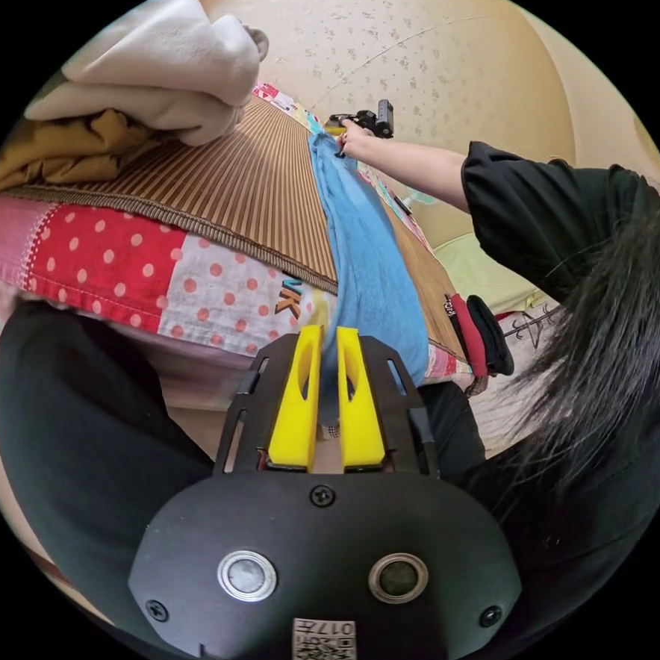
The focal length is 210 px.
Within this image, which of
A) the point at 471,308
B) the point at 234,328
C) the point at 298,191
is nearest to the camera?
the point at 234,328

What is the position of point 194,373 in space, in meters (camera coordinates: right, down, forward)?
(-0.164, 0.052, 0.224)

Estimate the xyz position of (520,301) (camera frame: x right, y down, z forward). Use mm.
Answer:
(2311, -359, 1944)

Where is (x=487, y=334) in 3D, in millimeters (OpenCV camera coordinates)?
(777, 18, 874)

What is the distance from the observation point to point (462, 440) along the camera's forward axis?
45.1 cm

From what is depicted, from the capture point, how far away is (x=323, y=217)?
347 mm

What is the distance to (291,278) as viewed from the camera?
0.720 feet

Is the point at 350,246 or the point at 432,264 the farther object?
the point at 432,264

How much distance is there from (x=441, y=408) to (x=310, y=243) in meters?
0.57

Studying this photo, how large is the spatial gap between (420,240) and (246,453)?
1.66 m

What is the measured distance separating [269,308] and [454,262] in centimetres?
284.8

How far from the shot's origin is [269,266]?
0.654 ft

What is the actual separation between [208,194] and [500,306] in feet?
9.43

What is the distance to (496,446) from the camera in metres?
2.02

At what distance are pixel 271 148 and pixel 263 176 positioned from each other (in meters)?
0.17

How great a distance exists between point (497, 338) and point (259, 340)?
1093 millimetres

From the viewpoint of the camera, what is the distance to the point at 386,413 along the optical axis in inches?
2.95

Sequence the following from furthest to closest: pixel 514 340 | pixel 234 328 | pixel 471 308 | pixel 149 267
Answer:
1. pixel 514 340
2. pixel 471 308
3. pixel 234 328
4. pixel 149 267

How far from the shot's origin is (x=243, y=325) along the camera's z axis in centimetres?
18.4

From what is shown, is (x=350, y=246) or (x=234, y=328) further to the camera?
(x=350, y=246)

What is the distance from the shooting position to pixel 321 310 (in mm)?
240

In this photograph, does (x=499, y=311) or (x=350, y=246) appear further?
(x=499, y=311)

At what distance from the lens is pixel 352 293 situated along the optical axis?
0.28m
